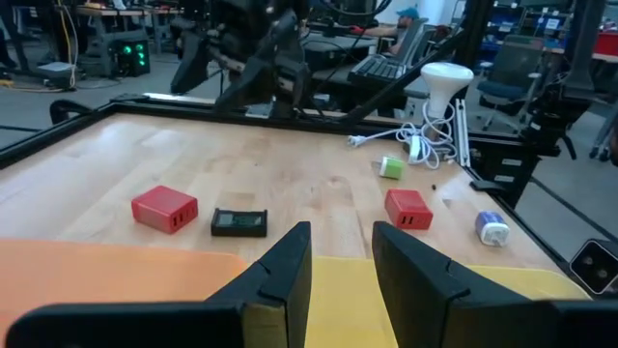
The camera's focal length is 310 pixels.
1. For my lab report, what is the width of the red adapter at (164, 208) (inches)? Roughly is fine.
About 3 inches
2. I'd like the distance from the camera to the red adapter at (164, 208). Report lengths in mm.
About 343 millimeters
